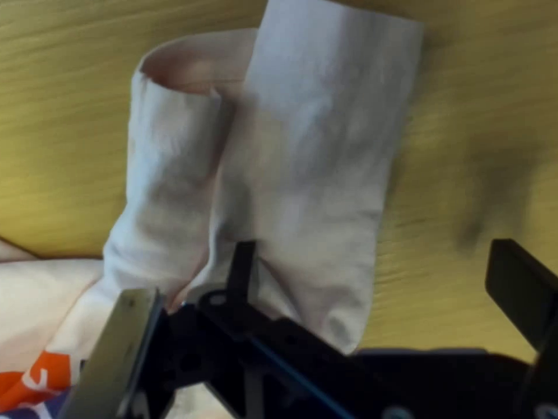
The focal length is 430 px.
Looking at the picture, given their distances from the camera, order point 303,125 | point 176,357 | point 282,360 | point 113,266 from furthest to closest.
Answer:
point 113,266 > point 303,125 > point 176,357 > point 282,360

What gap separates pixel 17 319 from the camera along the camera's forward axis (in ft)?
0.606

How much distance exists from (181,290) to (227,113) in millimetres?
71

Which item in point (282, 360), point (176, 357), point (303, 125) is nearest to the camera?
point (282, 360)

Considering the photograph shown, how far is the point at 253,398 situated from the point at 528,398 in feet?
0.186

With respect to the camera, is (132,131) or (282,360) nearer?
(282,360)

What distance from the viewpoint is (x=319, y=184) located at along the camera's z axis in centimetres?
15.6

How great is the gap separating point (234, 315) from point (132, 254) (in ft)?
0.236

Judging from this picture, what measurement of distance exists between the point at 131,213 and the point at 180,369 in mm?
67

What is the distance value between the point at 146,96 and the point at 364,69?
0.244 ft

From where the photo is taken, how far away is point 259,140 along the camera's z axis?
153 millimetres

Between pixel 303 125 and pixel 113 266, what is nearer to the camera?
pixel 303 125

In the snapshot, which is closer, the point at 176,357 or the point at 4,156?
the point at 176,357

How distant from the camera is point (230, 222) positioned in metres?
0.160

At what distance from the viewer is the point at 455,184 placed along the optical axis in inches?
6.63

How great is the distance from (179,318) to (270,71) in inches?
3.38

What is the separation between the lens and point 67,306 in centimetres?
18.4

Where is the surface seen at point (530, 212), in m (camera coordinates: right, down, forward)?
(0.104, 0.001, 0.173)

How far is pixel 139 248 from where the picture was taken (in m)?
0.162

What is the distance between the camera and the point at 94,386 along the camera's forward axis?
0.085 metres

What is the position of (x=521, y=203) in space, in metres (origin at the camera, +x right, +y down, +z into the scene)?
(0.100, -0.002, 0.171)

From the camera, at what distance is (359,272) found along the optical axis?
0.170 meters

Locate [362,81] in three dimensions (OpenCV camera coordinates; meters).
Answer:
(0.028, -0.044, 0.144)
